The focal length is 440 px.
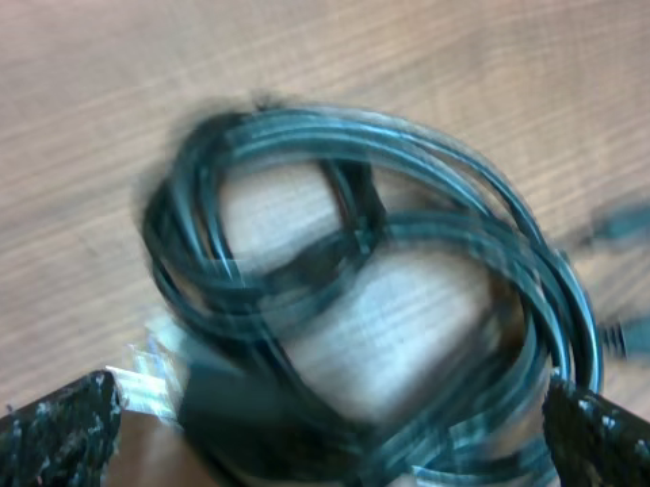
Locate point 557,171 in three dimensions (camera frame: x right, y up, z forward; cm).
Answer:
(8.8, 2.7, 16.3)

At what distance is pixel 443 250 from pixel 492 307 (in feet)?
0.082

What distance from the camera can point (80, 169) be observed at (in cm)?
15.5

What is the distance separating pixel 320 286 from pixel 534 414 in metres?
0.079

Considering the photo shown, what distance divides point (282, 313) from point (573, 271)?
4.03 inches

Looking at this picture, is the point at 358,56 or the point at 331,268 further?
the point at 358,56

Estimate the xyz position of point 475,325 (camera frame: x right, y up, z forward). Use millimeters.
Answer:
(50, -27, 144)

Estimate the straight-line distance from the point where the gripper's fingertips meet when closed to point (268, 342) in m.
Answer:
0.046

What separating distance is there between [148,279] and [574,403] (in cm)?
12.4

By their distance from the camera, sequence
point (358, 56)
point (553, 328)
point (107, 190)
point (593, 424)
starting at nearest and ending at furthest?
point (593, 424) → point (553, 328) → point (107, 190) → point (358, 56)

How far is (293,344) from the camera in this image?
0.140 m

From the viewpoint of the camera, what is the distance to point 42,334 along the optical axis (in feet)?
0.452

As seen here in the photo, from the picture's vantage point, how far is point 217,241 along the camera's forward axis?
0.475 ft

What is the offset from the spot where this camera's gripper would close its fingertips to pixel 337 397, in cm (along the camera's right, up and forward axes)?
(0.2, -1.4, 4.1)

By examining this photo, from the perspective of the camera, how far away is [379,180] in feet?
0.519

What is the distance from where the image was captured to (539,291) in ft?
0.441

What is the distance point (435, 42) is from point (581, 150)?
7.2 centimetres

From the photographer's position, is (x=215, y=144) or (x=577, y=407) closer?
(x=577, y=407)

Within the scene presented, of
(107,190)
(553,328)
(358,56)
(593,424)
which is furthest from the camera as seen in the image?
(358,56)

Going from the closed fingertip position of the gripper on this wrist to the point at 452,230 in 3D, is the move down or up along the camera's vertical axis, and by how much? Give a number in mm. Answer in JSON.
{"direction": "up", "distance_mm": 38}

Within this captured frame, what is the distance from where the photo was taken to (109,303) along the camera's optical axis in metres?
0.141

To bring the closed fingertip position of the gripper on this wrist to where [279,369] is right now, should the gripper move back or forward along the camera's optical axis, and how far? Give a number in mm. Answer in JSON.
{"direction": "forward", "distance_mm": 40}

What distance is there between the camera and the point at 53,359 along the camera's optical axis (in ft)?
0.445

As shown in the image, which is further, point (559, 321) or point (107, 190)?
point (107, 190)

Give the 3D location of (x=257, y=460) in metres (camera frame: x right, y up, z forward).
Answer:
(-0.019, -0.063, 0.128)

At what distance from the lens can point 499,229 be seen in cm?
14.1

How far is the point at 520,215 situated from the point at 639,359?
0.203 feet
